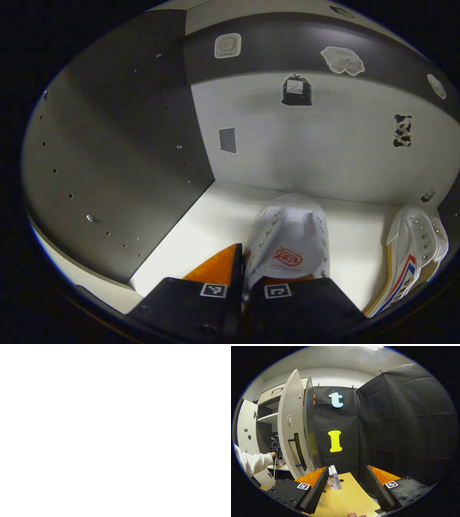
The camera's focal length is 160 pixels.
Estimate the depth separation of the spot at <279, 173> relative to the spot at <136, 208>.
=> 6.4 centimetres
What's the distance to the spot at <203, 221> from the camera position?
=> 23.5 centimetres
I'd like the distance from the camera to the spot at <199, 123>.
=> 22.1 centimetres
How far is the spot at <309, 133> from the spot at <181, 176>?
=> 18.4 centimetres
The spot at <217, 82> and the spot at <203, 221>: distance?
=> 23.1 centimetres
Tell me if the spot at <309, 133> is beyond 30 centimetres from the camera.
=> no
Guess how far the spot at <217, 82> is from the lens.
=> 16.0 centimetres
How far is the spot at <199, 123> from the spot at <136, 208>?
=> 16.2 centimetres
